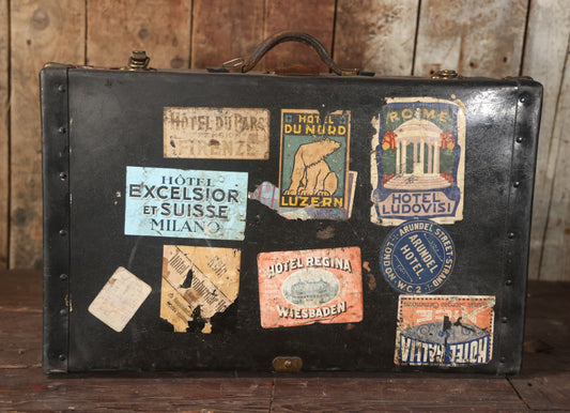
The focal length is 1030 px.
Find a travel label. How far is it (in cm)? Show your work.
Location: (418, 161)
Endpoints: (411, 217), (426, 97)
Apparent size = √((426 - 411)² + (217 - 97)²) = 121 px
Actual size ≈ 15.0 cm
Depth = focal length × actual size / apparent size = 1030 × 15.0 / 121 = 127.7 cm
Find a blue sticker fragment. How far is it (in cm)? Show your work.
Location: (185, 203)
Endpoints: (125, 200), (246, 207)
Apparent size = √((246 - 125)² + (207 - 200)²) = 121 px
Actual size ≈ 15.0 cm
Depth = focal length × actual size / apparent size = 1030 × 15.0 / 121 = 127.7 cm
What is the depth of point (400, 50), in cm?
157.7
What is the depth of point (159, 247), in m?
1.28
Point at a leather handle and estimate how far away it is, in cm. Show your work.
Location: (282, 39)
Endpoints: (222, 64), (357, 70)
Apparent size = √((357 - 222)² + (70 - 64)²) = 135 px
Actual size ≈ 17.2 cm
Depth = focal length × actual size / apparent size = 1030 × 17.2 / 135 = 131.2 cm
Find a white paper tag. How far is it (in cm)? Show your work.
Location: (120, 299)
Endpoints: (103, 321), (136, 276)
Apparent size = √((136 - 103)² + (321 - 276)²) = 56 px
Actual size ≈ 7.0 cm
Depth = focal length × actual size / apparent size = 1030 × 7.0 / 56 = 128.8 cm
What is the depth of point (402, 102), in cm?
127.9
